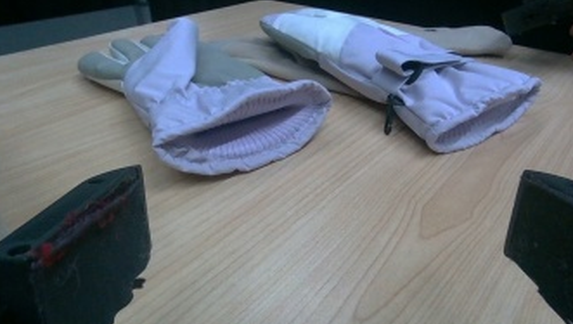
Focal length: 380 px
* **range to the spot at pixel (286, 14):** 0.365m
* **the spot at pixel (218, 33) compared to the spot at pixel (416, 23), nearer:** The spot at pixel (218, 33)
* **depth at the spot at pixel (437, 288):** 0.156m
